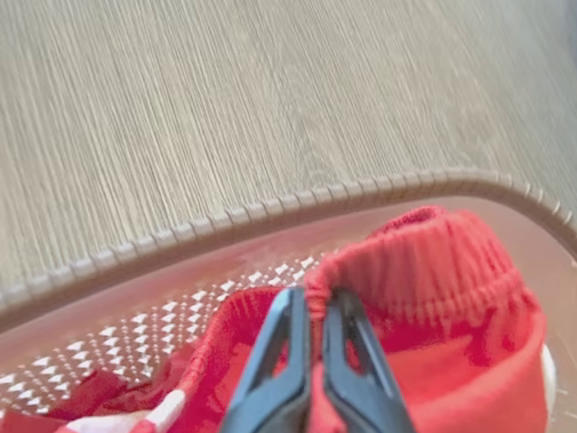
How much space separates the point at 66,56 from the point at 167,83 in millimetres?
64

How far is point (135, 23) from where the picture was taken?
0.394m

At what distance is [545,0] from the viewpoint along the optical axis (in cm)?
50.8

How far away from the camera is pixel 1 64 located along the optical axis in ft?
1.188

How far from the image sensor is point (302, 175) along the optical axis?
0.385m

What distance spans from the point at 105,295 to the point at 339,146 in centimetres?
24.6

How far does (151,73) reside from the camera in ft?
1.260

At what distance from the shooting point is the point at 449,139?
426 mm

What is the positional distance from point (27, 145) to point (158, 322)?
7.31 inches

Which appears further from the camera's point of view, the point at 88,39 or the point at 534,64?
the point at 534,64

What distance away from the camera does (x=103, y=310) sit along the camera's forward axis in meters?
0.192

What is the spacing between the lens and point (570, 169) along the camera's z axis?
0.446m

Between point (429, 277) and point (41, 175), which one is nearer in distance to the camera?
point (429, 277)

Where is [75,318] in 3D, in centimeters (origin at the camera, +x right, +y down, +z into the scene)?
(-7.0, 3.4, 18.9)

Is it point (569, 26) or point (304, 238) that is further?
point (569, 26)

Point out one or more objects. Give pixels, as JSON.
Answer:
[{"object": "bright red fabric clothing", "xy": [455, 377]}]

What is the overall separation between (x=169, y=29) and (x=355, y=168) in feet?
0.528

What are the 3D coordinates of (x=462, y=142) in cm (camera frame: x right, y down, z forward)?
(13.5, -5.8, 42.8)
